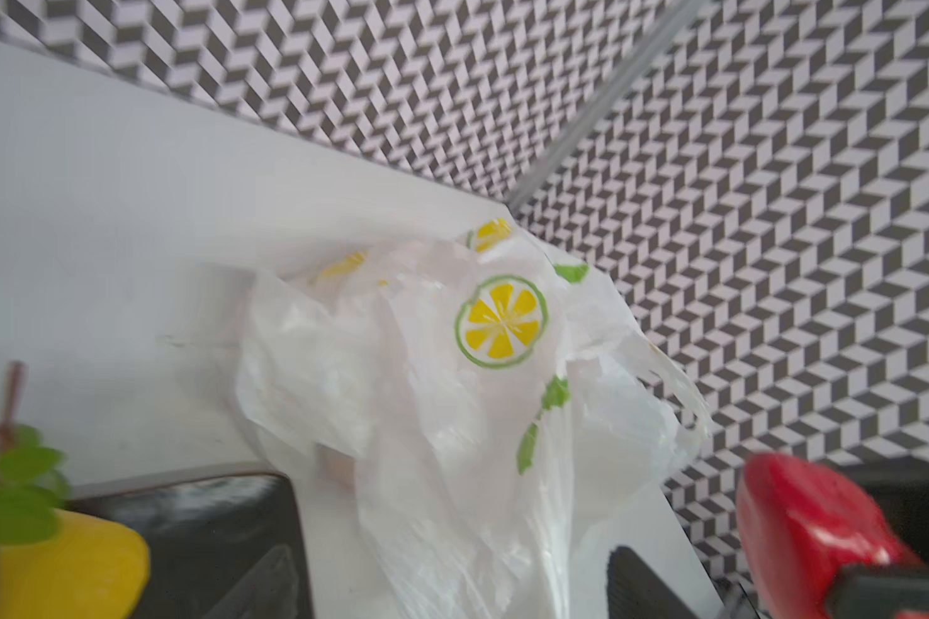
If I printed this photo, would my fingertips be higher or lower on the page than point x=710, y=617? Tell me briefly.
In the photo, the fingertips appear higher than point x=710, y=617.

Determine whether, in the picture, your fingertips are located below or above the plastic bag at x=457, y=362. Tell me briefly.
The fingertips appear below the plastic bag at x=457, y=362 in the picture.

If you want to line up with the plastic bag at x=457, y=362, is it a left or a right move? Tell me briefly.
Right, judging by the image.

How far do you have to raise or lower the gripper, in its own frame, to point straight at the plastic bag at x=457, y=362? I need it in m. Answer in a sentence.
It's 0.050 metres down in the gripper's frame.

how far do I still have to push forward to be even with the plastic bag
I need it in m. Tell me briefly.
Estimated 0.163 metres.

